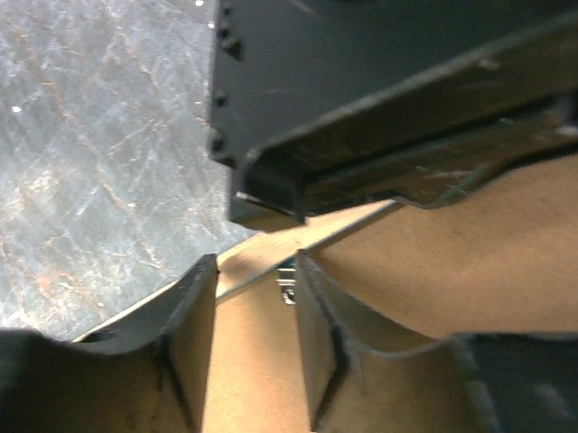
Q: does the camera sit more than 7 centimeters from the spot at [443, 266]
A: yes
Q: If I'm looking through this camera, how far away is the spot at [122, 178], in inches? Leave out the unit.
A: 7.7
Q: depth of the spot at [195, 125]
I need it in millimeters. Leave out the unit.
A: 182
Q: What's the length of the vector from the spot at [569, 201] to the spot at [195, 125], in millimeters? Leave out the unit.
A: 148
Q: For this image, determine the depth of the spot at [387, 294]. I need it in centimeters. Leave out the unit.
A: 15.1
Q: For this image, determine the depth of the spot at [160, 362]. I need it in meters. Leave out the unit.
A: 0.062
